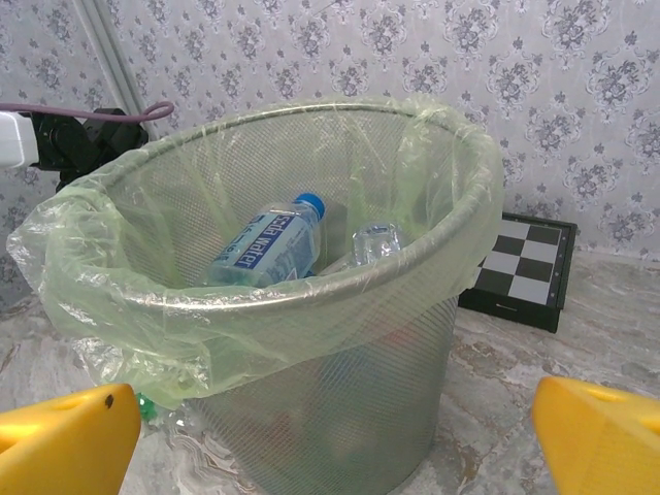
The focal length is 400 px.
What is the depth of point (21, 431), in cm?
7.1
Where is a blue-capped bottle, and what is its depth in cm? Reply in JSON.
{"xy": [275, 248], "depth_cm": 31.0}
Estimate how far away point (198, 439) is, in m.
0.420
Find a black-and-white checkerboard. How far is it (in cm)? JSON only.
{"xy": [521, 268], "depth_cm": 50.9}
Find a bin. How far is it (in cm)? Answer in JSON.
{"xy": [312, 373], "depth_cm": 20.5}
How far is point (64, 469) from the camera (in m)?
0.070
